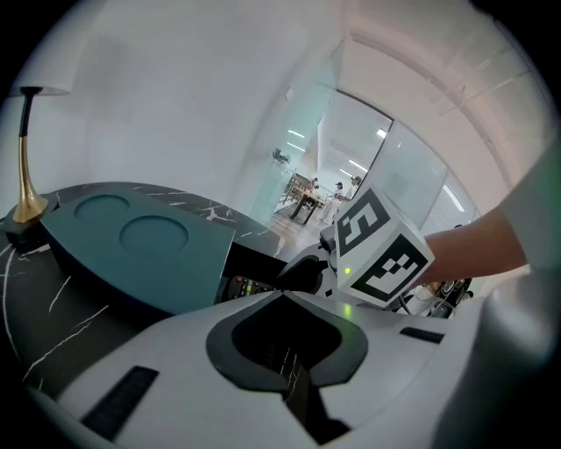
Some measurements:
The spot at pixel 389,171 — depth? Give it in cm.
Approximately 133 centimeters

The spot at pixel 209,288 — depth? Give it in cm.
Approximately 11 centimeters

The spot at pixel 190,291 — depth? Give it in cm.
Approximately 9 centimeters

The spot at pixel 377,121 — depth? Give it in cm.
Approximately 125 centimeters

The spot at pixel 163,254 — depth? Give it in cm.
Approximately 11 centimeters

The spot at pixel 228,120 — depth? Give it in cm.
Approximately 48 centimeters

